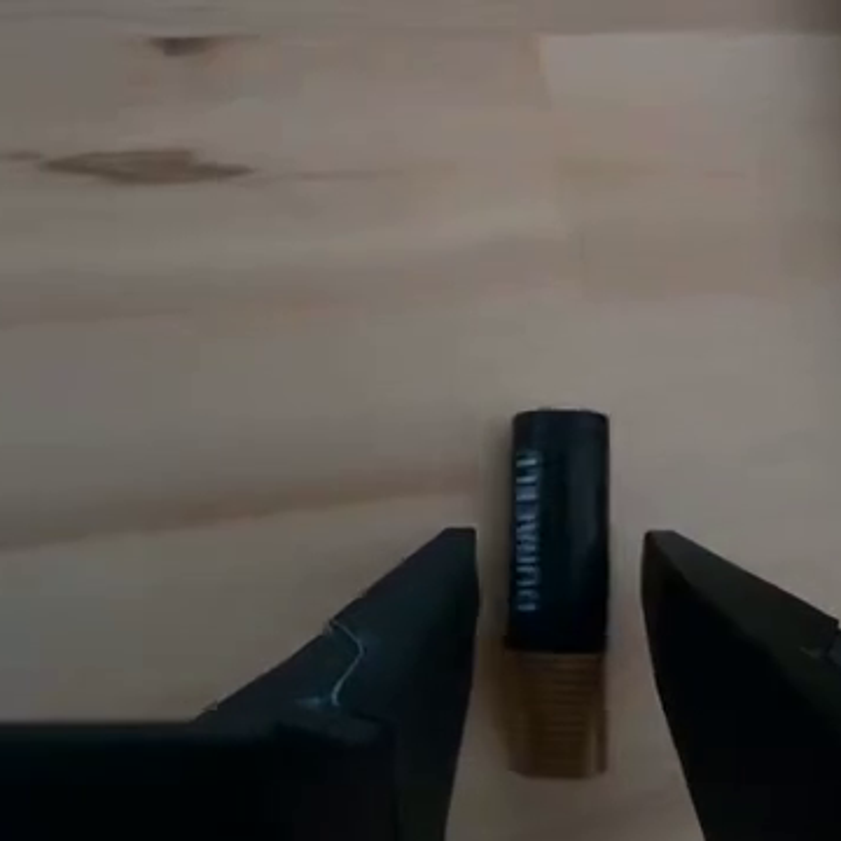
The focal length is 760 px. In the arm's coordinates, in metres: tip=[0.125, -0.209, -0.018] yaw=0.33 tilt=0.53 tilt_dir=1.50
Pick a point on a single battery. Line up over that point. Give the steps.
Single battery: at (554, 582)
Going straight down, the gripper lands at: (561, 551)
Offset right in the picture ≈ -0.004 m
Offset up in the picture ≈ -0.003 m
Picture right, in the arm's axes = (cos(yaw), sin(yaw)) = (cos(0.33), sin(0.33)) = (0.946, 0.324)
Picture up, in the arm's axes = (-sin(yaw), cos(yaw)) = (-0.324, 0.946)
Move = offset right · picture right + offset up · picture up = -0.004 · (0.946, 0.324) + (-0.003) · (-0.324, 0.946) = (-0.003, -0.004) m
Goal = tip + move = (0.125, -0.209) + (-0.003, -0.004) = (0.122, -0.213) m
Length of the move = √((-0.003)² + (-0.004)²) = 0.005 m
Lined up before the move (within 0.02 m)? 0.005 < 0.02, so yes
